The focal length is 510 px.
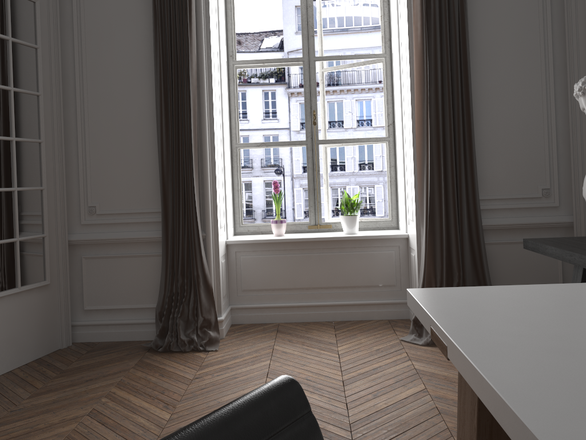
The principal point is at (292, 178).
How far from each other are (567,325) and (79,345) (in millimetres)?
3446

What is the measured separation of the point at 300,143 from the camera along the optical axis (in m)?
4.45

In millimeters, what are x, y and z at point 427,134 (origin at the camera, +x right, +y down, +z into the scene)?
(958, -318, 3612)

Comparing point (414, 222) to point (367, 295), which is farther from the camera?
point (367, 295)

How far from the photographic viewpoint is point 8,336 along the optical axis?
10.7 feet

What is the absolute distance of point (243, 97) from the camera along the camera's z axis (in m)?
7.30

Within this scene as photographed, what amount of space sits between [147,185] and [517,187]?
276 centimetres

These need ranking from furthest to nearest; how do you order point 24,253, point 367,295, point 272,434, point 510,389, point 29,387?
point 367,295 → point 24,253 → point 29,387 → point 510,389 → point 272,434

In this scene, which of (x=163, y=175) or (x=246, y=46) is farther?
(x=246, y=46)

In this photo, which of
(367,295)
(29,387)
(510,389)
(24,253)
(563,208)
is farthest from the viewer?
(367,295)

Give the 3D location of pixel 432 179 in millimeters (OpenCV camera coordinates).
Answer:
(1008, 1, 3644)

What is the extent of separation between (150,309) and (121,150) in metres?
1.23

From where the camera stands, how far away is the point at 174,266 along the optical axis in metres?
3.72

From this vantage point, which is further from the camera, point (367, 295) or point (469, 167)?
point (367, 295)

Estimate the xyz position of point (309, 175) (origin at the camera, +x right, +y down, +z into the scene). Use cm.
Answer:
(14, -3, 445)

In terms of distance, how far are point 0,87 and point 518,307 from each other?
3256 millimetres

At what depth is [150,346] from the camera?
3.65 meters

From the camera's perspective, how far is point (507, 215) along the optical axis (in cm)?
374

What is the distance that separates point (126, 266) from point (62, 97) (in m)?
1.35

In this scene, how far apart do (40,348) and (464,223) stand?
10.2 feet

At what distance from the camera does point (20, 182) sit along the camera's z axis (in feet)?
11.2

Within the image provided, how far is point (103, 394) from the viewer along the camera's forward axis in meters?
2.84

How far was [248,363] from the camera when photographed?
3.23 meters
